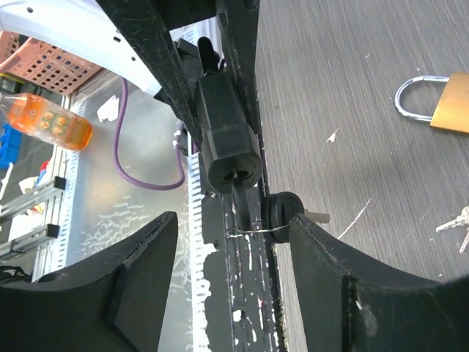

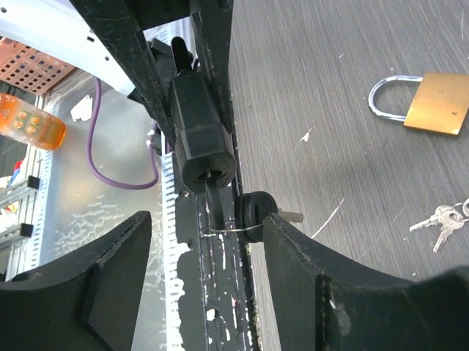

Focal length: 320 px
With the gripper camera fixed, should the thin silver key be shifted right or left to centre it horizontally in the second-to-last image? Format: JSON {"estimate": "left"}
